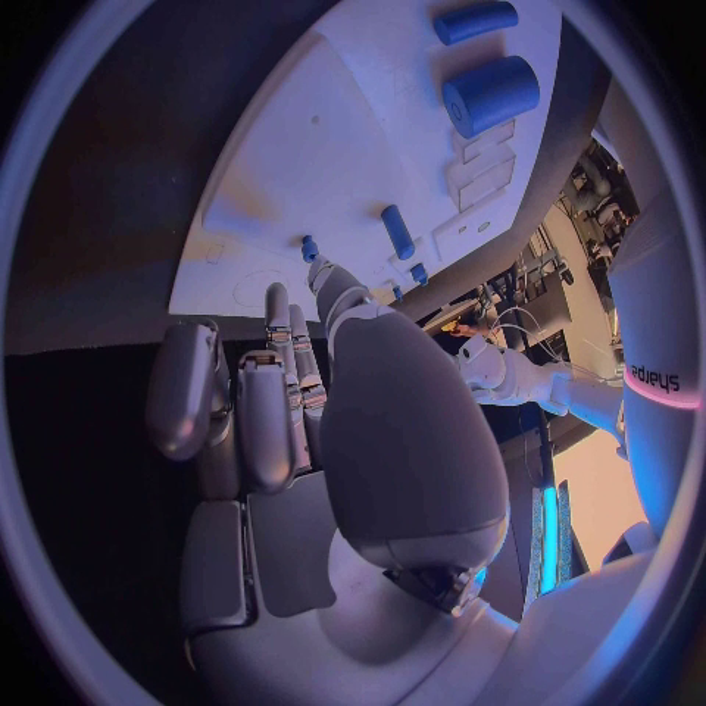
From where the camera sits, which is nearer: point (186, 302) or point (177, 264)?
point (177, 264)

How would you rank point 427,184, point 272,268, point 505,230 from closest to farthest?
point 427,184
point 272,268
point 505,230

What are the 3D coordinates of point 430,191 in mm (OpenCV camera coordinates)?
(80, -125, 159)

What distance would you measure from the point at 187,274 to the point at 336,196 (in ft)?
0.451

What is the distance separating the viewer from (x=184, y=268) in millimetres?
128

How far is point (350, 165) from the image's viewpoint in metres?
0.113

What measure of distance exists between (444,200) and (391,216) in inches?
3.29

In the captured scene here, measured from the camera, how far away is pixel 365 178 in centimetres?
12.8

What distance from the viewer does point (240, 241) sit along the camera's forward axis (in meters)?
0.137

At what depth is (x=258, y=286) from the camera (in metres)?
0.197

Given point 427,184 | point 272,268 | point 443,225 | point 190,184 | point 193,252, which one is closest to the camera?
point 190,184

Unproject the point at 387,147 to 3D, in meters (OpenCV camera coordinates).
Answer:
(0.028, -0.114, 0.108)

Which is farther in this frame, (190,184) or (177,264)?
(177,264)

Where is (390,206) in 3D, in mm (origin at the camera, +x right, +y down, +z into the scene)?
(38, -102, 153)

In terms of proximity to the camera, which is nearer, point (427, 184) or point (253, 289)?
point (427, 184)

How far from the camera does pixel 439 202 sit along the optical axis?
6.93 inches

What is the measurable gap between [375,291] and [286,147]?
26.2cm

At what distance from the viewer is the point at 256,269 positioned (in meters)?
0.174

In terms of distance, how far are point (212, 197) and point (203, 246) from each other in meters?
0.046

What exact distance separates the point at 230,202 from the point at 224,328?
18.5 centimetres

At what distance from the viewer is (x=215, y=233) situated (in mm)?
111

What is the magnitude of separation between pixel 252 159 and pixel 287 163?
2.2cm

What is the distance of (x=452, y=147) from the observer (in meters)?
0.116
